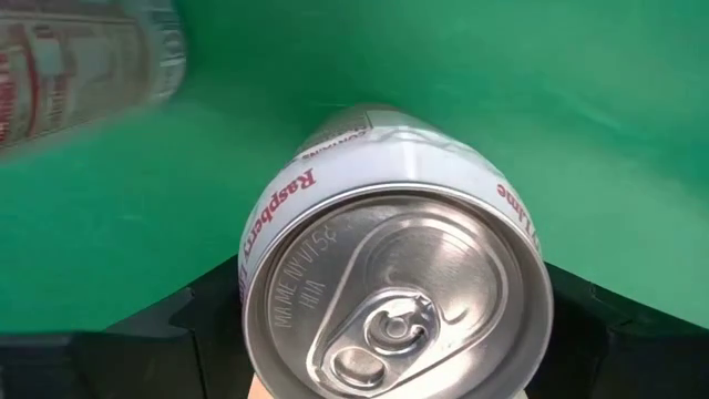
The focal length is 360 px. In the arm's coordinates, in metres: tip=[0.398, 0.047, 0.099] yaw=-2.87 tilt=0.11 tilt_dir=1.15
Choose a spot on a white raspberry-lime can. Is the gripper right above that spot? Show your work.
White raspberry-lime can: pixel (398, 287)
Spot straight below the gripper: (389, 262)
Offset right in the image ≈ 0.001 m
Offset up in the image ≈ 0.018 m (measured in the arm's xy plane; from this camera angle, the point appears below the landing spot)
Image right, in the arm's axes = (cos(yaw), sin(yaw)) = (cos(-2.87), sin(-2.87)) = (-0.963, -0.268)
Image up, in the arm's axes = (-sin(yaw), cos(yaw)) = (0.268, -0.963)
Move = offset right × image right + offset up × image up = 0.001 × (-0.963, -0.268) + 0.018 × (0.268, -0.963) = (0.004, -0.018) m
Target = tip + move = (0.398, 0.047) + (0.004, -0.018) = (0.402, 0.029) m
Distance to move = √(0.004² + (-0.018)²) = 0.018 m
Lined up (within 0.02 m)? 0.018 < 0.02, so yes
